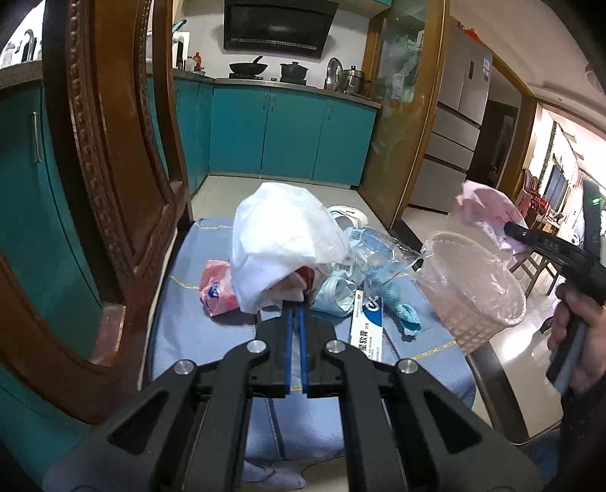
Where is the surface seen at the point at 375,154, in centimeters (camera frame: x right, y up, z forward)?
(64.3, 71.2, 166.4)

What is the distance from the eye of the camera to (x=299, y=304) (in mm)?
103

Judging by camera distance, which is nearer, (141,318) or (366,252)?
(141,318)

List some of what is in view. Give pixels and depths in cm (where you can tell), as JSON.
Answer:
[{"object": "litter-strewn blue desk", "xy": [181, 302], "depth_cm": 27.0}, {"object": "black wok", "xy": [248, 68], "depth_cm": 141.2}, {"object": "black range hood", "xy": [278, 27]}, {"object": "dark pot", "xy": [293, 71], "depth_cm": 151.0}, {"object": "silver refrigerator", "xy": [454, 125], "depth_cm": 144.1}, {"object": "crumpled white tissue", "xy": [280, 242], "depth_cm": 9.7}]

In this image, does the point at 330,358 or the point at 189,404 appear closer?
the point at 189,404

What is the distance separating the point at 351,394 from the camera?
0.052m

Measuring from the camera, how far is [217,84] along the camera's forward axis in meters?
1.318

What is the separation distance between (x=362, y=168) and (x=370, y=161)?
4.73 inches

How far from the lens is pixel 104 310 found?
0.138m

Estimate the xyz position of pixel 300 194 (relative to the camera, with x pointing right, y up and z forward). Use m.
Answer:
(0.004, 0.026, 0.120)

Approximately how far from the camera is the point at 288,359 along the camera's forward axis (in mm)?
72

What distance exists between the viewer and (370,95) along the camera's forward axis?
5.525ft

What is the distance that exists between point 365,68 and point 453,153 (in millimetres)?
1136

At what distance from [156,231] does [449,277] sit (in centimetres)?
41.8

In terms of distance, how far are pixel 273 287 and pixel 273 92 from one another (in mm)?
1730

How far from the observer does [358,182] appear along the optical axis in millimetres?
1922

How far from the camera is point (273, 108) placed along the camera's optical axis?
149.1cm

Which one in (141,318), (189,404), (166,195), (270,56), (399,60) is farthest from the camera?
(270,56)
